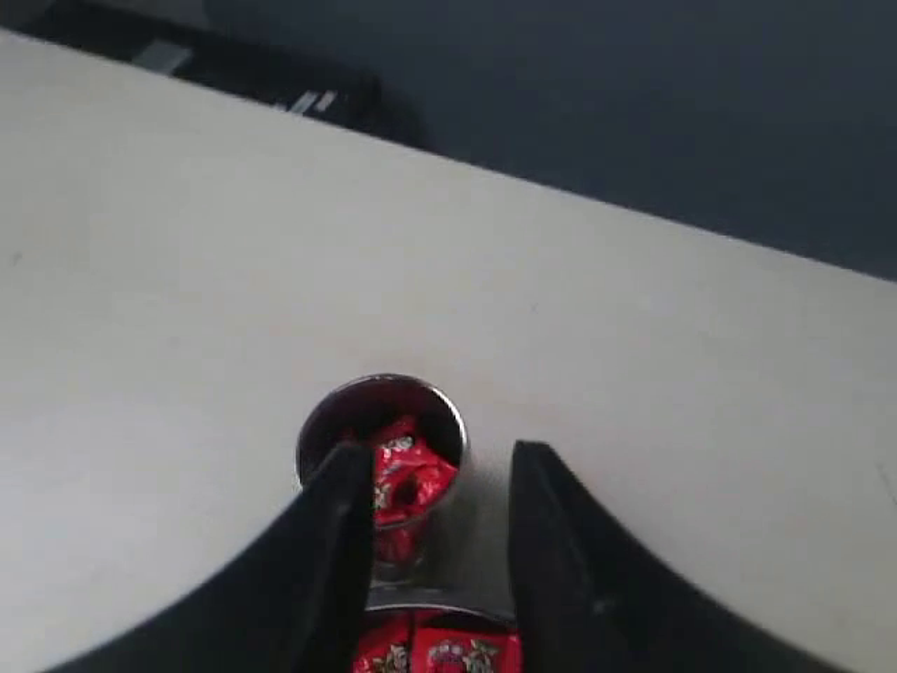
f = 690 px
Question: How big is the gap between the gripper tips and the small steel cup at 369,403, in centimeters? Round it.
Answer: 17

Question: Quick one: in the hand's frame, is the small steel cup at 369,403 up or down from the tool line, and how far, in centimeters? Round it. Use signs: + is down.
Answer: 7

